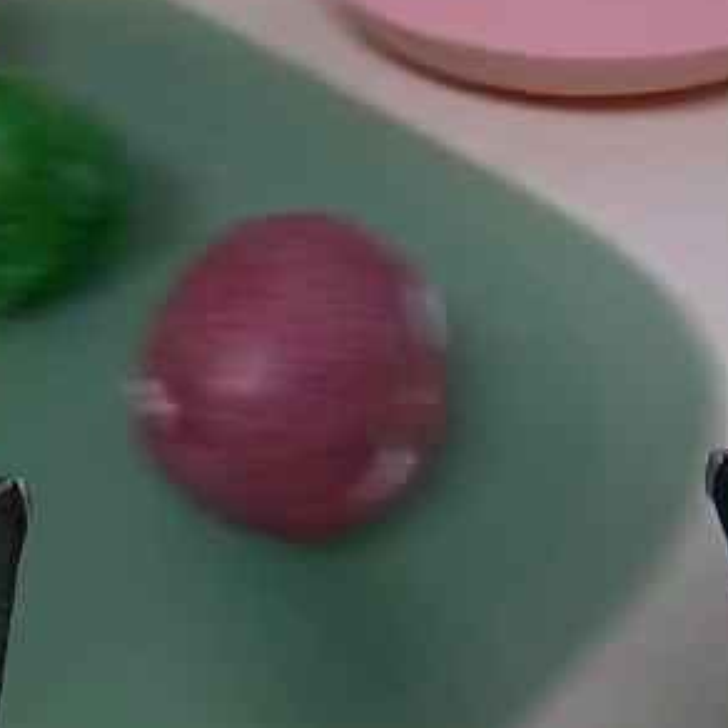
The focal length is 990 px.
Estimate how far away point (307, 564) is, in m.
0.197
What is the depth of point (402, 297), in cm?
18.8
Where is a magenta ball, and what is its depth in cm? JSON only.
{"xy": [292, 370], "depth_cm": 17.1}
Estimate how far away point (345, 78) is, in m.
0.302
